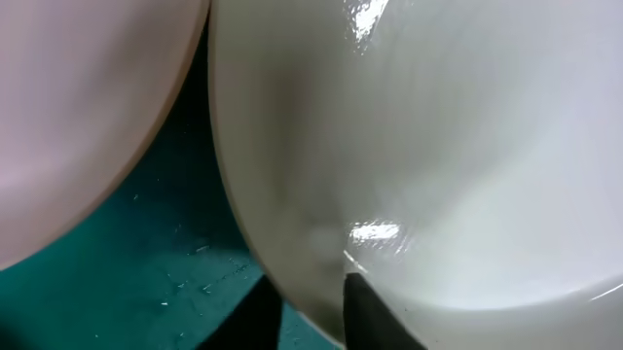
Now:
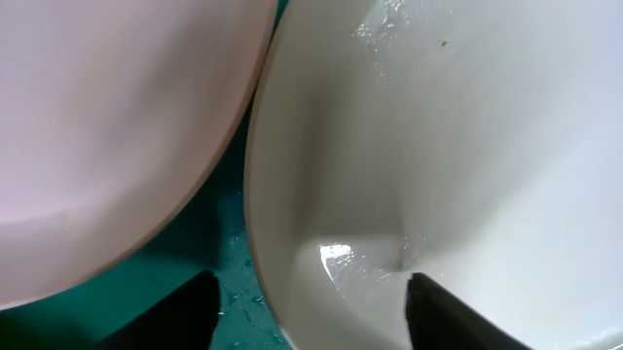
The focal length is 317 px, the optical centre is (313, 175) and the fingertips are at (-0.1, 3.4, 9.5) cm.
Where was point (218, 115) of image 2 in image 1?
[155, 89]
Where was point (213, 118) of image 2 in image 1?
[149, 92]
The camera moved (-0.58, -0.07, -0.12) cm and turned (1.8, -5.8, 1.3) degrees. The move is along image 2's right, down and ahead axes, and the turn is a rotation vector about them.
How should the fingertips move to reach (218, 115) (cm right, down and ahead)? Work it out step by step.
In image 1: (155, 89)
Lens distortion: small
With the camera's turn undone = (155, 89) rotated by (-1.8, 5.8, -1.3) degrees = (193, 106)
Parallax in x = 193 - 218 = -25 px
Pixels from centre = 193 - 313 = -120 px
Depth = (focal length · move right - pixels from centre · move ahead) / parallax = (317 · (-0.58) - (-120) · (-0.12)) / (-25) = (-183.86 - 14.4) / (-25) = -198.26 / (-25) = 7.9 cm
Right of the camera = (x - centre x) · depth / focal length = (218 - 313) · 7.9 / 317 = -2.4 cm
Down from the camera = (y - centre y) · depth / focal length = (115 - 175) · 7.9 / 317 = -1.5 cm
From the fingertips = (right, down, depth) - fingertips = (-2.4, -1.5, 7.9) - (-0.1, 3.4, 9.5) = (-2.3, -4.9, -1.6) cm
Between the fingers? no
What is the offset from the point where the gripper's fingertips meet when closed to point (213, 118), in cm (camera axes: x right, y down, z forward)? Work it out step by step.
In image 1: (149, 92)
Lens distortion: small
With the camera's turn undone = (149, 92) rotated by (-1.8, 5.8, -1.3) degrees = (187, 109)
Parallax in x = 187 - 213 = -26 px
Pixels from centre = 187 - 313 = -126 px
Depth = (focal length · move right - pixels from centre · move ahead) / parallax = (317 · (-0.58) - (-126) · (-0.12)) / (-26) = (-183.86 - 15.12) / (-26) = -198.98 / (-26) = 7.7 cm
Right of the camera = (x - centre x) · depth / focal length = (213 - 313) · 7.7 / 317 = -2.4 cm
Down from the camera = (y - centre y) · depth / focal length = (118 - 175) · 7.7 / 317 = -1.4 cm
From the fingertips = (right, down, depth) - fingertips = (-2.4, -1.4, 7.7) - (-0.1, 3.4, 9.5) = (-2.3, -4.8, -1.8) cm
Between the fingers? no
